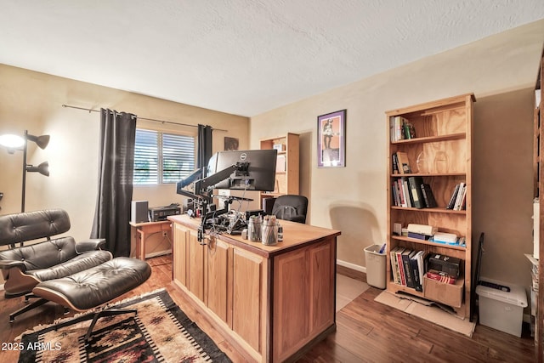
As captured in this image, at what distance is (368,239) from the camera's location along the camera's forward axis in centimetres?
289

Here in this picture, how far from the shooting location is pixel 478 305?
6.58 feet

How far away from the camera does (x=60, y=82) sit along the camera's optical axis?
2.86 m

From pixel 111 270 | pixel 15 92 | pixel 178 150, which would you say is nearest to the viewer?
pixel 111 270

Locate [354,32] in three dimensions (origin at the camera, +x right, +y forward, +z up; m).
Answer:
(0.73, 2.00, 1.32)

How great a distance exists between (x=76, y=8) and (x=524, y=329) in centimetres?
430

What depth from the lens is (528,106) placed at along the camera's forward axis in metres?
1.89

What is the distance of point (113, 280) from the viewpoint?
70.9 inches

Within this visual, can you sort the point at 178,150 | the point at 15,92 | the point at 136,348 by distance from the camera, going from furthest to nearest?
the point at 178,150
the point at 15,92
the point at 136,348

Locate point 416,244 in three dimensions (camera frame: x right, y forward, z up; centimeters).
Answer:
(157, 245, -68)

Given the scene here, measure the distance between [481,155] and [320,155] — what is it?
181cm

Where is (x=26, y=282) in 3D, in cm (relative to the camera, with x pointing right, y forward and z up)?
(-204, 187, -84)

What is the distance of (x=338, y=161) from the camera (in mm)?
3191

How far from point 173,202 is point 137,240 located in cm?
77

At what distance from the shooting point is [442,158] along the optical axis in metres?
2.30

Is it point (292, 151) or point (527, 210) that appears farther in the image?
point (292, 151)

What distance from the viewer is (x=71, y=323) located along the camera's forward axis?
187 cm

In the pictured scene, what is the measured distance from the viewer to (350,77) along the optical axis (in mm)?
2912

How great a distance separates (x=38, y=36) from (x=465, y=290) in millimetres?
4419

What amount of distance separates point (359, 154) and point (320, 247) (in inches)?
69.1

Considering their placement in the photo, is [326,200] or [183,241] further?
[326,200]

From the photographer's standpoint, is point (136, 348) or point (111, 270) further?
point (111, 270)

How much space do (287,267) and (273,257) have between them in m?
0.16
